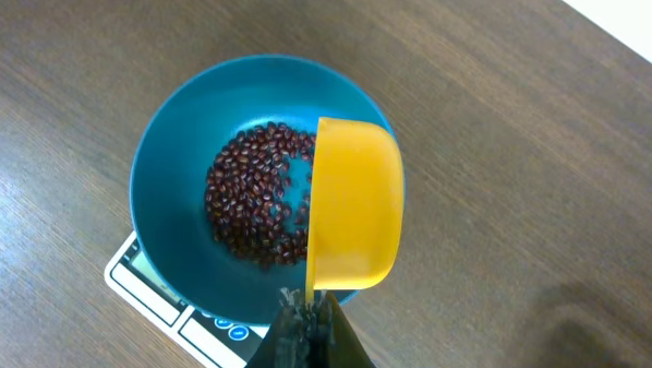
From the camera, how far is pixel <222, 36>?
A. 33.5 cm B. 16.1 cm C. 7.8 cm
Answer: A
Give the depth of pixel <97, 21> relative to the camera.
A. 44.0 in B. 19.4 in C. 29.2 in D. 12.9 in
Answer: D
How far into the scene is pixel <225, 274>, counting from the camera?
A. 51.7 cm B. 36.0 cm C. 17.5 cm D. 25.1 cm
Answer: D
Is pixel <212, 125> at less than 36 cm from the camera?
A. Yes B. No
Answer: A
